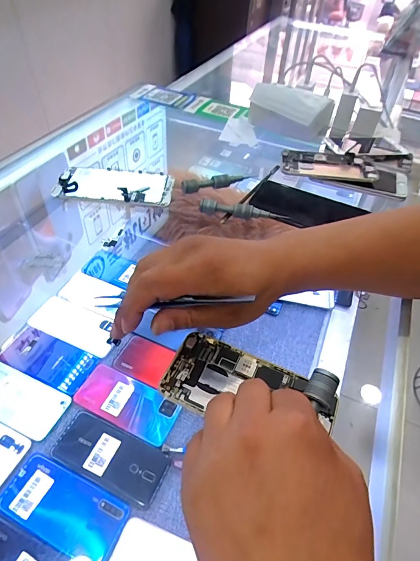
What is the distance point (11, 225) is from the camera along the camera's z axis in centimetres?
158.9

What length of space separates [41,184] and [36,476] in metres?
1.527

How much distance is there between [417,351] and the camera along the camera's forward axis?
4.212ft

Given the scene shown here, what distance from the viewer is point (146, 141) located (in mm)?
2219

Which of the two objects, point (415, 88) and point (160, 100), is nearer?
point (160, 100)

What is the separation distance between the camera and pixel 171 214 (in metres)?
0.730

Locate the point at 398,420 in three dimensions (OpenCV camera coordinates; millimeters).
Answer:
(183, 136, 343)

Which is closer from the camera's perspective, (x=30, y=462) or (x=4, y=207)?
(x=30, y=462)

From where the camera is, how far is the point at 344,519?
16.3 cm

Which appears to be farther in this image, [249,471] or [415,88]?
[415,88]

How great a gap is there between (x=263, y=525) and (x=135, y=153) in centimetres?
227.1

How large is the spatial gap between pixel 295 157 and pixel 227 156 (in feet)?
2.173

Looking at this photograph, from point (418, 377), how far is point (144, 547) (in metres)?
1.213

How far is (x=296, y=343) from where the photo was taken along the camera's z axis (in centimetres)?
65.0

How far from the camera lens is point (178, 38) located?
2039 millimetres

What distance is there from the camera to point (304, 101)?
0.579m

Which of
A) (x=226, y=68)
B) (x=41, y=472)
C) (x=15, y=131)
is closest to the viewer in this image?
(x=41, y=472)

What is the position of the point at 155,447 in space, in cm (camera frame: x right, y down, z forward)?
(-7.9, 24.2, 51.2)

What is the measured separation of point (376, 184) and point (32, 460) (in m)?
0.613

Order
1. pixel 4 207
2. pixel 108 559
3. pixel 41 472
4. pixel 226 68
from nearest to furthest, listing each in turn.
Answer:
pixel 108 559 → pixel 41 472 → pixel 4 207 → pixel 226 68

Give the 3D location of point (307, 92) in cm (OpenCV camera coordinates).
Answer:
(16.7, -31.9, 60.2)

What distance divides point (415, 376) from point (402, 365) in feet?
3.814

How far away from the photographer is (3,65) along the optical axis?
151.9 centimetres
